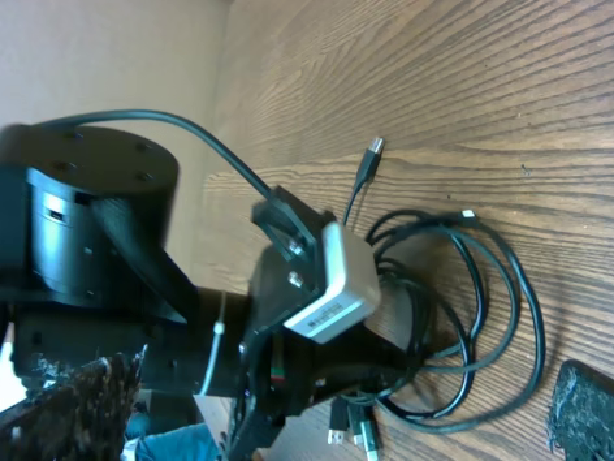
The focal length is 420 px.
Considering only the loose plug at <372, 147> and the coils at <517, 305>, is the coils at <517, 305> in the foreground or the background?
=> the foreground
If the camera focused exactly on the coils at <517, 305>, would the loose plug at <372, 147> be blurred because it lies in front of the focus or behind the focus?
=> behind the focus
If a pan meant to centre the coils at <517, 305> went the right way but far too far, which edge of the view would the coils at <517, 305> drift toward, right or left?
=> left
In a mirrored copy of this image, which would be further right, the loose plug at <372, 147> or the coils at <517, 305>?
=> the loose plug
